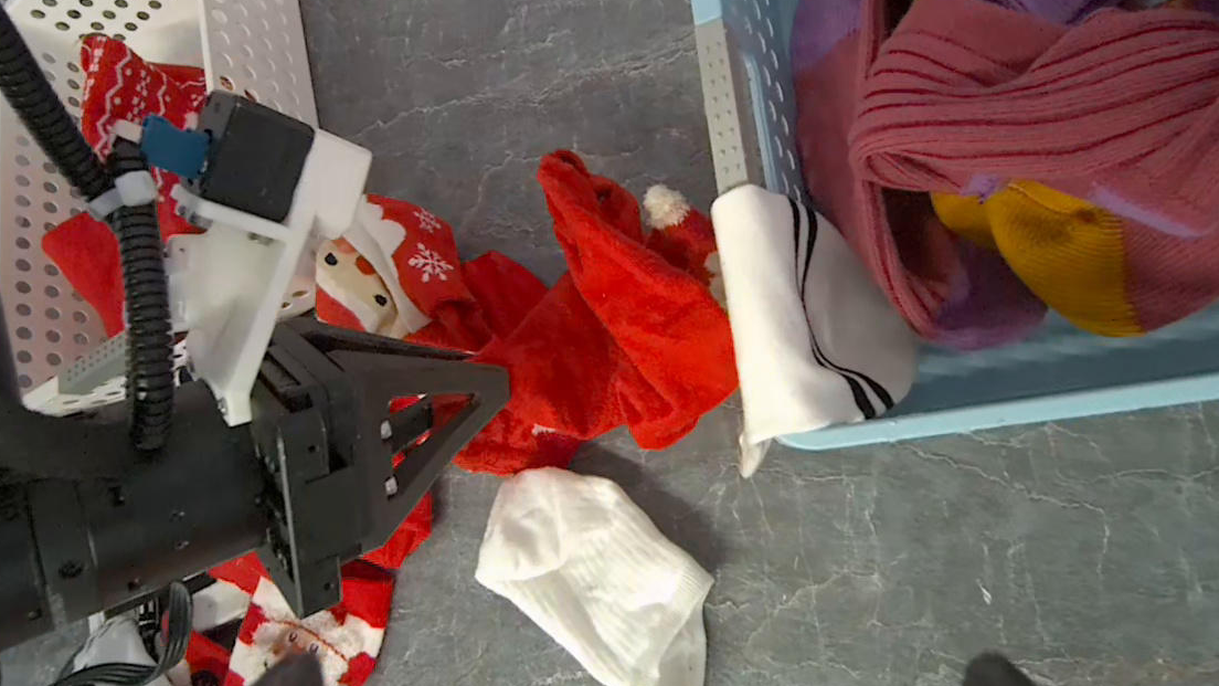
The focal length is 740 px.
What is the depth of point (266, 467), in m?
0.212
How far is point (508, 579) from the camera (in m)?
0.319
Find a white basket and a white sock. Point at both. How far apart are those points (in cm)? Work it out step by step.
White basket: pixel (204, 4), depth ≈ 41.7 cm
White sock: pixel (580, 561), depth ≈ 31.4 cm
Difference across the image ≈ 33.6 cm
Depth difference = 41.7 − 31.4 = 10.3 cm
Straight-line distance = √(difference across the image² + depth difference²) = √(33.6² + 10.3²) = 35.1 cm
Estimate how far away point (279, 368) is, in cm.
21.6
